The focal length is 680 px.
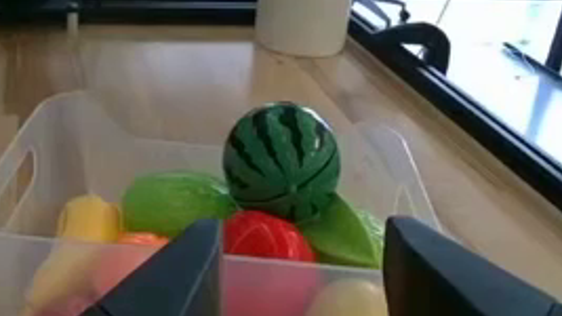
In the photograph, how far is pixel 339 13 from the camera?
73.7 cm

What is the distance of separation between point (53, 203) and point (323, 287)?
184mm

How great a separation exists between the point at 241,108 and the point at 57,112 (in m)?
0.245

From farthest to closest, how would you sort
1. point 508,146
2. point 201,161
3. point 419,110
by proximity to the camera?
1. point 419,110
2. point 508,146
3. point 201,161

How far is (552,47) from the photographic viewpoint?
3564 mm

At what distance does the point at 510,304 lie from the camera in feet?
0.248

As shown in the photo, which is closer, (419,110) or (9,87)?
(9,87)

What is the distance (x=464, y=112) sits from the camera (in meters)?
0.619

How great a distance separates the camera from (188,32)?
2.487 ft

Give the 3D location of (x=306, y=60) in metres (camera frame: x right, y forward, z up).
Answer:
(0.026, 0.729, 0.105)

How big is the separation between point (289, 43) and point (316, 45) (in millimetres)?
30

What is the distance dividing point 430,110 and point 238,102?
18.3cm

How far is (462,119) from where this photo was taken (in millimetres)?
621

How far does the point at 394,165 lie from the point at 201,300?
1.016 feet

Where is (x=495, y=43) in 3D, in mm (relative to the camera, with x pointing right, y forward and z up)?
(1262, 4067, 682)

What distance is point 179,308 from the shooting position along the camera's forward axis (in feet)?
0.240

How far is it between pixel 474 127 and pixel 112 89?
32.0 cm

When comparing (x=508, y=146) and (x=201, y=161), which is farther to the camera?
(x=508, y=146)

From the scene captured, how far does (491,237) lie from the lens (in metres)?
0.462

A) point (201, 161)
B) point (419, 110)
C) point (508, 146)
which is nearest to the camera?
point (201, 161)

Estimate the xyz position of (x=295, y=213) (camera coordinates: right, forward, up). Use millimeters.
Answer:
(7, 351, -28)

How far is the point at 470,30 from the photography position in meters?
4.110
